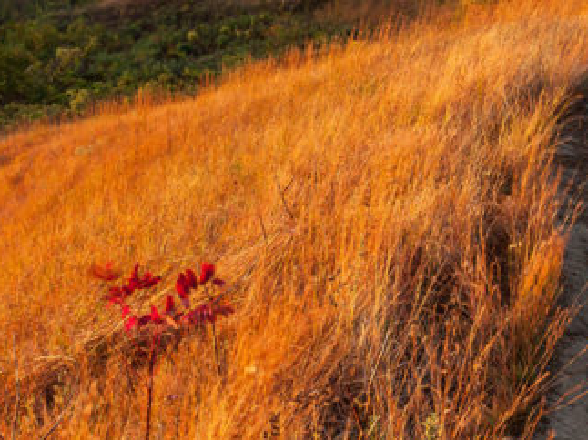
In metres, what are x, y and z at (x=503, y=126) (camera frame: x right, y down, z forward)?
(1.46, -0.65, 3.95)

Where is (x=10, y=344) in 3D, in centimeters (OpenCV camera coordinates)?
(-148, 64, 337)

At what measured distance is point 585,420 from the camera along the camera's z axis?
223 cm

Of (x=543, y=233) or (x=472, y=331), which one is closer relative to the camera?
(x=472, y=331)

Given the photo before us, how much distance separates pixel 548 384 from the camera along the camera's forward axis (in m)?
2.28

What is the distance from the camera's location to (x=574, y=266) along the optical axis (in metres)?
3.12

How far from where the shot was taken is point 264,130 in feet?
17.6

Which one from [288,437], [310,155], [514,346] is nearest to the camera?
[288,437]

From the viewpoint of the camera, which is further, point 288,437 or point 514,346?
point 514,346

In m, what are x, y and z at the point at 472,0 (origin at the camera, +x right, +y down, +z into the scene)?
(5.12, -6.30, 16.07)

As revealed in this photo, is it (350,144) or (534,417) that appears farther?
(350,144)

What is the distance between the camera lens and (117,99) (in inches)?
614

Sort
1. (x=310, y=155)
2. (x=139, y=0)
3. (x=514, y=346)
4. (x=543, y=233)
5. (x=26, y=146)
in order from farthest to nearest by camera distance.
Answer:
(x=139, y=0)
(x=26, y=146)
(x=310, y=155)
(x=543, y=233)
(x=514, y=346)

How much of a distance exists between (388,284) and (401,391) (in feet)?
1.69

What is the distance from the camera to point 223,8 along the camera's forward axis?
77.4 feet

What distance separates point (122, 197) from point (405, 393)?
158 inches

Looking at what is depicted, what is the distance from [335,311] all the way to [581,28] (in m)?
6.09

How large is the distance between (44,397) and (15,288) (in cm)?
139

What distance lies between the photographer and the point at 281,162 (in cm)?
422

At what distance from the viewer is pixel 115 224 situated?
15.0 ft

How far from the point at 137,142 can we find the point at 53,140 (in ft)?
13.1

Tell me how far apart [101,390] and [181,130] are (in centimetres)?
503

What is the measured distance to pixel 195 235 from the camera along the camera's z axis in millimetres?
3622
